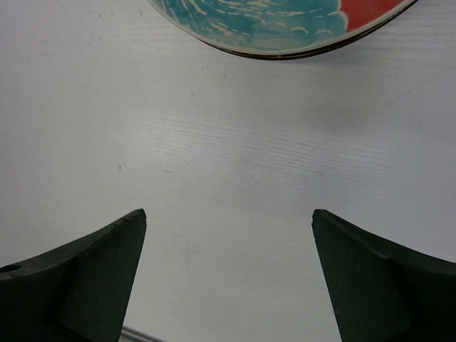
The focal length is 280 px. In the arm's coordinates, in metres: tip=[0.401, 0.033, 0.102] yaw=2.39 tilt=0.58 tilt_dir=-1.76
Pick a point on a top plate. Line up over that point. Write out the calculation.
Top plate: pixel (255, 28)
Where the gripper would land: (271, 156)
Gap right in the image ~ -0.001 m
Gap up in the image ~ 0.096 m
Image right, in the arm's axes = (cos(yaw), sin(yaw)) = (cos(2.39), sin(2.39)) = (-0.731, 0.683)
Image up, in the arm's axes = (-sin(yaw), cos(yaw)) = (-0.683, -0.731)
Move = gap right * image right + gap up * image up = -0.001 * (-0.731, 0.683) + 0.096 * (-0.683, -0.731) = (-0.065, -0.071) m
Target = tip + move = (0.401, 0.033) + (-0.065, -0.071) = (0.336, -0.038) m
Length of the move = sqrt((-0.065)**2 + (-0.071)**2) = 0.096 m
Lined up already (within 0.02 m)? 0.096 >= 0.02, so no
